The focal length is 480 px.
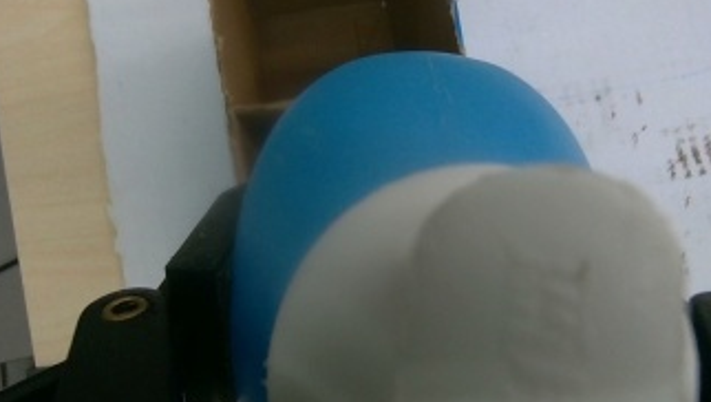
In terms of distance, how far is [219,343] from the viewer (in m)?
0.086

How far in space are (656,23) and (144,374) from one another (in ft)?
1.371

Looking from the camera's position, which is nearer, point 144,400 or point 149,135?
point 144,400

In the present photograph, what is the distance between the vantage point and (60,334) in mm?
346

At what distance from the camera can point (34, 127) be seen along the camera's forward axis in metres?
0.343

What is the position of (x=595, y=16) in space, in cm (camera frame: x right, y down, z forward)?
(18.0, -13.9, 35.4)

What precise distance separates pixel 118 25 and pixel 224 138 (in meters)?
0.114

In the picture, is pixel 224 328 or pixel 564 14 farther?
pixel 564 14

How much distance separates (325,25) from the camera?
33.9 cm

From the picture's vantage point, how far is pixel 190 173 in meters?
0.345

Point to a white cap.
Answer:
(484, 314)

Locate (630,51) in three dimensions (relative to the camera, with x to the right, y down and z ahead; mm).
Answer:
(207, -112, 356)

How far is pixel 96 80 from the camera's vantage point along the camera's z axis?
0.343m

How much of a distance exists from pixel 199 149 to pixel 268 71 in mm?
75

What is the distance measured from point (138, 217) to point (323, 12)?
19.9cm

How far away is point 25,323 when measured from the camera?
3.284ft

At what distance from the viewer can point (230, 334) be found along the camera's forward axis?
0.283ft

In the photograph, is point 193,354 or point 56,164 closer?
point 193,354
